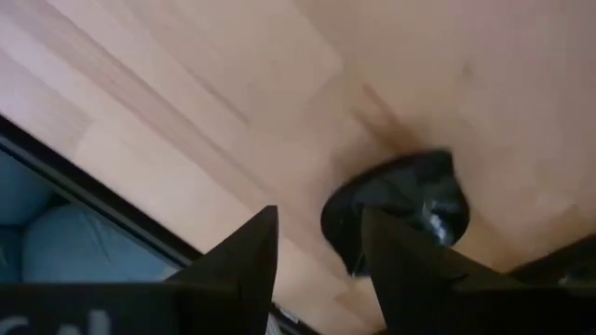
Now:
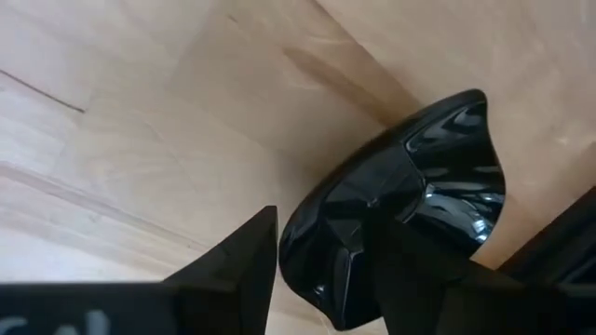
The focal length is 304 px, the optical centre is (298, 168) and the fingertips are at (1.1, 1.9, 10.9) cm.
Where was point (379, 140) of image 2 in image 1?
[389, 164]
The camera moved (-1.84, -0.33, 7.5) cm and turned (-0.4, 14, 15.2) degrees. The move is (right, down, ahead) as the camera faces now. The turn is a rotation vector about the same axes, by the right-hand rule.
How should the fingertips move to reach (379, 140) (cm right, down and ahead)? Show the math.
In image 1: (389, 164)
Lens distortion: small
Without the rotation = (389, 164) rotated by (0.4, -14, -15.2) degrees = (309, 149)
Disparity in x = 309 - 379 = -70 px
Pixels from centre = 309 - 298 = 11 px
Depth = (focal length · move right - pixels from centre · move ahead) / disparity = (304 · (-1.84) - 11 · 7.5) / (-70) = (-559.36 - 82.5) / (-70) = -641.86 / (-70) = 9.2 cm
Right of the camera = (x - centre x) · depth / focal length = (379 - 298) · 9.2 / 304 = 2.5 cm
Down from the camera = (y - centre y) · depth / focal length = (140 - 168) · 9.2 / 304 = -0.8 cm
Offset = (right, down, depth) - fingertips = (2.5, -0.8, 9.2) - (1.1, 1.9, 10.9) = (1.4, -2.7, -1.7) cm
Between the fingers? no
